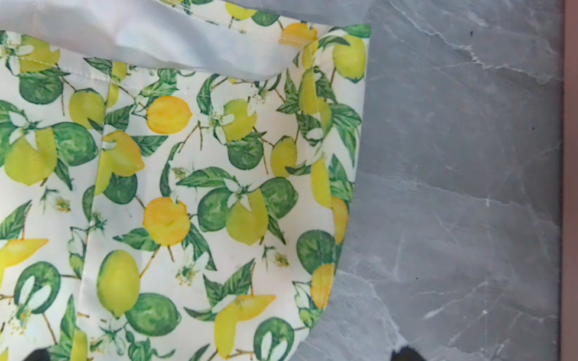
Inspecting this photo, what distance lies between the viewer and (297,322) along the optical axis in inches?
6.94

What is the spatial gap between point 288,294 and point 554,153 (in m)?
0.187

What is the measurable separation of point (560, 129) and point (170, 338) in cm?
24.8

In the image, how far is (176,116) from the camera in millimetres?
209

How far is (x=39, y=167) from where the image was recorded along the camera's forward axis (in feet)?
0.530

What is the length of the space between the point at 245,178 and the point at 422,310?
0.385 feet

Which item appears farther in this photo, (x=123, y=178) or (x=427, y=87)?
(x=427, y=87)

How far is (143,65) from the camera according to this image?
0.718 feet

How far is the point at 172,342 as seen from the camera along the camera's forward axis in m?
0.167

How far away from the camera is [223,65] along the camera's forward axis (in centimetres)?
23.2

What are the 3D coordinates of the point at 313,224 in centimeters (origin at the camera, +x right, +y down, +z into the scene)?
(0.9, 1.7, 18.3)

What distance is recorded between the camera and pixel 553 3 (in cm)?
27.9

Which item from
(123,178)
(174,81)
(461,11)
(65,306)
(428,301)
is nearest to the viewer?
(65,306)

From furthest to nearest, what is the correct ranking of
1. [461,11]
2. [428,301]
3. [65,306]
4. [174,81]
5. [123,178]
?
[461,11], [428,301], [174,81], [123,178], [65,306]

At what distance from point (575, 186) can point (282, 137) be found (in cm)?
16.4

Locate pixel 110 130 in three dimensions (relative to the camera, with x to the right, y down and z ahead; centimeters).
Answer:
(-9.1, -2.3, 18.8)

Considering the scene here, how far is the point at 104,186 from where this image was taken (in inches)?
6.96

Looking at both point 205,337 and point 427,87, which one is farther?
point 427,87

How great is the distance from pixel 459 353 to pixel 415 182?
85 millimetres

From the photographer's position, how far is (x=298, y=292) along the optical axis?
0.178m

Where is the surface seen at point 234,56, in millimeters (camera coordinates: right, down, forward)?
(-34, -71, 234)

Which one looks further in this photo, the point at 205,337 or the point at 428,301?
the point at 428,301

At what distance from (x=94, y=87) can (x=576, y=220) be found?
0.263 metres
